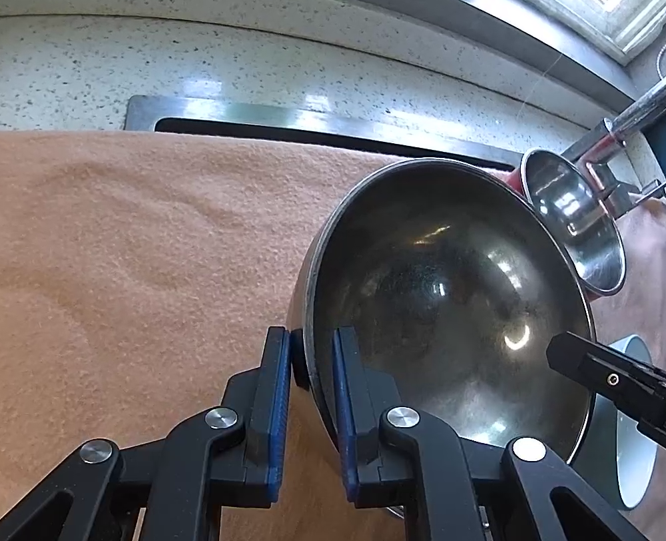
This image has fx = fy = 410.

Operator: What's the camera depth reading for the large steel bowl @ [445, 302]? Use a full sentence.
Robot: The range from the camera to the large steel bowl @ [445, 302] is 186 millimetres.
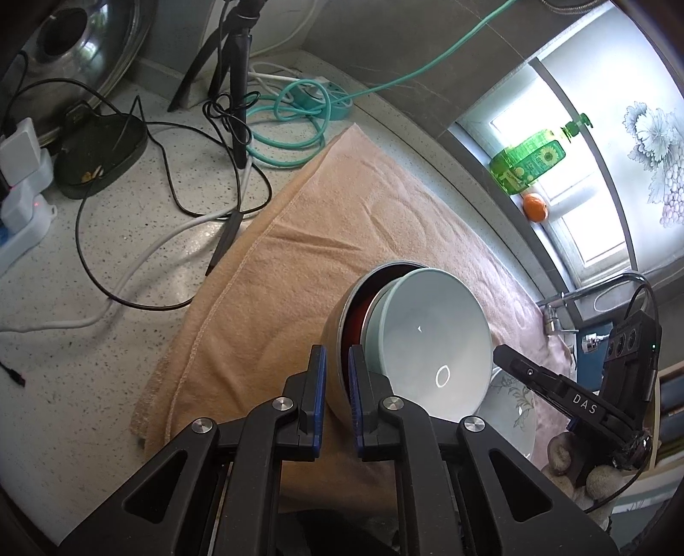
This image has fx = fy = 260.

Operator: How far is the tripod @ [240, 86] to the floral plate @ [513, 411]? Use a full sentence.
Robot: A straight line from the tripod @ [240, 86] to the floral plate @ [513, 411] would be 515 millimetres long.
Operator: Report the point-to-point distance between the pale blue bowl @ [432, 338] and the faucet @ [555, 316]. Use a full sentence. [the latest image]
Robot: The estimated distance from the faucet @ [555, 316] to the pale blue bowl @ [432, 338] is 516 millimetres.
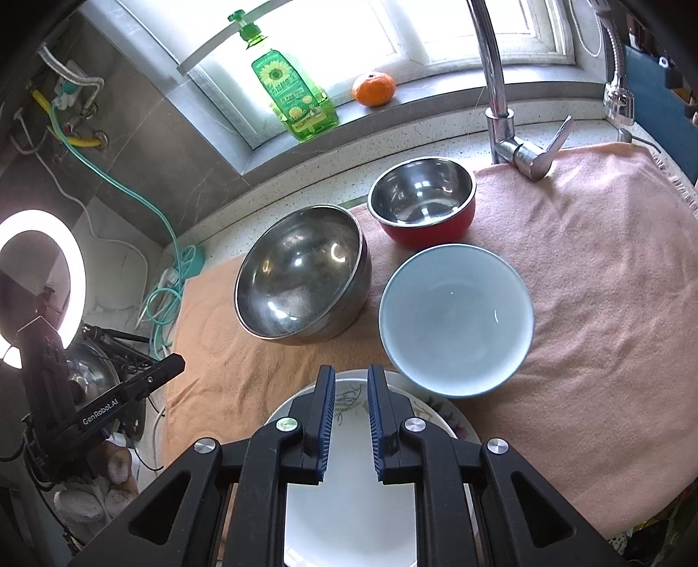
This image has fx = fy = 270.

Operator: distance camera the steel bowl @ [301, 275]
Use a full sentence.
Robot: The camera sees the steel bowl @ [301, 275] at a depth of 282 millimetres.
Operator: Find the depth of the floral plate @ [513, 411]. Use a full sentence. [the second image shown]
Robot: The depth at the floral plate @ [513, 411] is 275 millimetres.
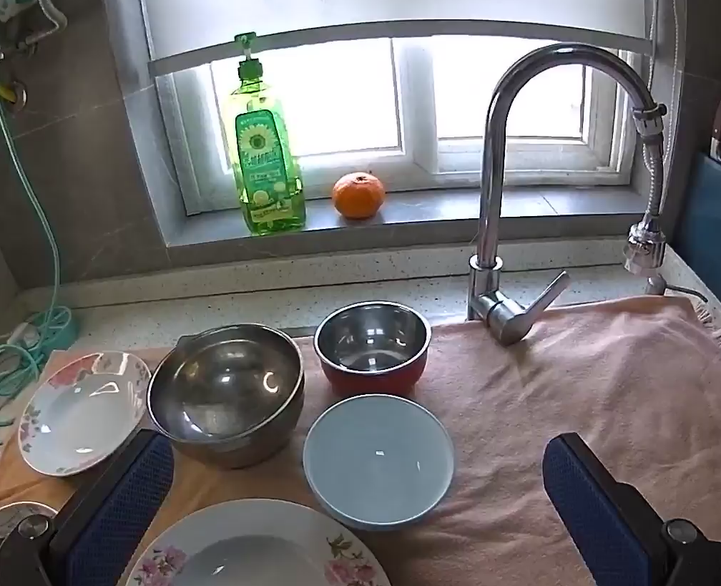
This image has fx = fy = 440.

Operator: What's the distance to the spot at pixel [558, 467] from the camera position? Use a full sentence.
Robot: Measured from the camera, the spot at pixel [558, 467] is 99 millimetres away.
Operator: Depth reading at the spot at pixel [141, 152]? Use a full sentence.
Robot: The z-distance from the camera to the spot at pixel [141, 152] is 552 millimetres.
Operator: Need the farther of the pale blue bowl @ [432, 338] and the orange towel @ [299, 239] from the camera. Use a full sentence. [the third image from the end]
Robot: Of the pair the pale blue bowl @ [432, 338] and the orange towel @ [299, 239], the one farther out is the orange towel.
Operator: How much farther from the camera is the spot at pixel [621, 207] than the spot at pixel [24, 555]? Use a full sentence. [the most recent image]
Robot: The front-to-back separation from the spot at pixel [24, 555] back to the spot at pixel [621, 207] is 567 millimetres.
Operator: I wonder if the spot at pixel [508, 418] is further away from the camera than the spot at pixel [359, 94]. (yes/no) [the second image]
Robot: No
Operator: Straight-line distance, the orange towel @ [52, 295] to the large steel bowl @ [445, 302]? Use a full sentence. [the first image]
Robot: The distance from the orange towel @ [52, 295] to the large steel bowl @ [445, 302] is 177 millimetres.
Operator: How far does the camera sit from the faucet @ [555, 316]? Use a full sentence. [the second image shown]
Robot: The depth of the faucet @ [555, 316] is 450 millimetres.
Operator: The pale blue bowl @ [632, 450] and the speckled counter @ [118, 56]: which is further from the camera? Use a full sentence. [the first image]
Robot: Of the pale blue bowl @ [632, 450] and the speckled counter @ [118, 56], the one farther from the camera is the speckled counter.
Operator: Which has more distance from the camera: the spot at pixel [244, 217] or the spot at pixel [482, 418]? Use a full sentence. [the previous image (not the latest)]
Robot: As for the spot at pixel [482, 418] and the spot at pixel [244, 217], the farther away is the spot at pixel [244, 217].
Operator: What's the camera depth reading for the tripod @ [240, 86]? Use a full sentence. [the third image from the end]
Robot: Looking through the camera, the tripod @ [240, 86] is about 196 millimetres away.
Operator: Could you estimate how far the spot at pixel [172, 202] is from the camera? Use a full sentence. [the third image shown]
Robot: Judging by eye, the spot at pixel [172, 202] is 486 millimetres from the camera.
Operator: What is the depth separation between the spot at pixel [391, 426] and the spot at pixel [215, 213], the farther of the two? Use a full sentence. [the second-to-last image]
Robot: The difference in camera distance, the spot at pixel [215, 213] minus the spot at pixel [391, 426], is 448 millimetres.
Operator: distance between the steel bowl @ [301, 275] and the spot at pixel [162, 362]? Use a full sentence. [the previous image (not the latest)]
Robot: The steel bowl @ [301, 275] and the spot at pixel [162, 362] sit about 166 millimetres from each other.
